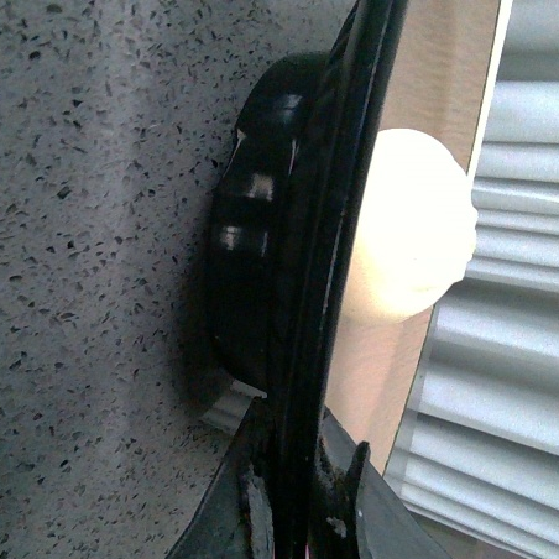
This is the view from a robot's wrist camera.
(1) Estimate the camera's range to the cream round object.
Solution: 0.114 m
